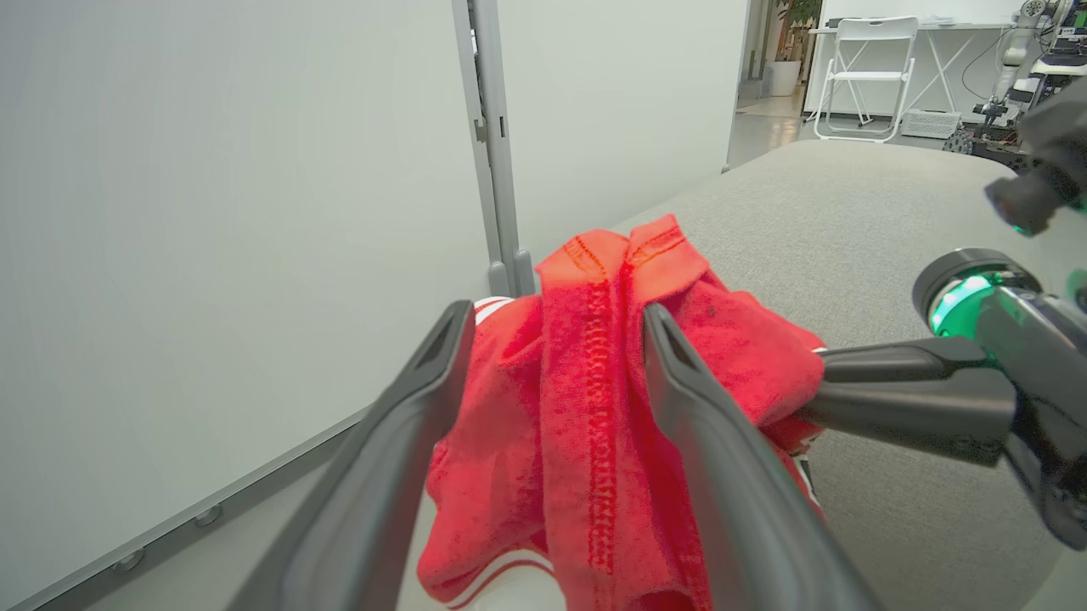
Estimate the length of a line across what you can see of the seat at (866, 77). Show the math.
Actual size: about 48.1 cm
Edges: (828, 68), (907, 87)
Size in the image = sqrt((907 - 828)^2 + (87 - 68)^2) = 81 px
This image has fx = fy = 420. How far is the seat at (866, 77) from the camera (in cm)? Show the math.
Depth = focal length * actual size / size in the image = 420 * 48.1 / 81 = 249.4 cm
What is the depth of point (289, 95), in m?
0.48
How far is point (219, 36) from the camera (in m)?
0.42
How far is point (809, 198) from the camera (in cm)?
60.9
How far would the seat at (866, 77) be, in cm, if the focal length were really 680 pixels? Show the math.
Depth = focal length * actual size / size in the image = 680 * 48.1 / 81 = 403.8 cm
